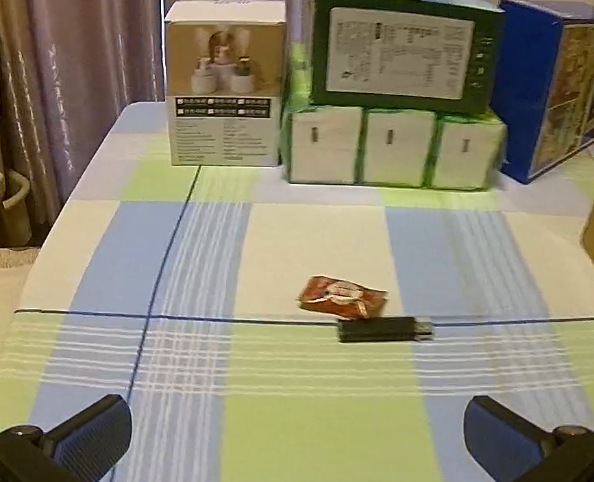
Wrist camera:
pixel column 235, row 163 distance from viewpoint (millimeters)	613
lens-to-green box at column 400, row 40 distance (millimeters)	495
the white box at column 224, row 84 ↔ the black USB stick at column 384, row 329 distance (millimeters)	323
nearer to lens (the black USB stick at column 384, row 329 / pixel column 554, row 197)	black USB stick at column 384, row 329
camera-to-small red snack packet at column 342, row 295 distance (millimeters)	429
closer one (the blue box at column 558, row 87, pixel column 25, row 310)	pixel column 25, row 310
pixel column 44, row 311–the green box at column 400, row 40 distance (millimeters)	435
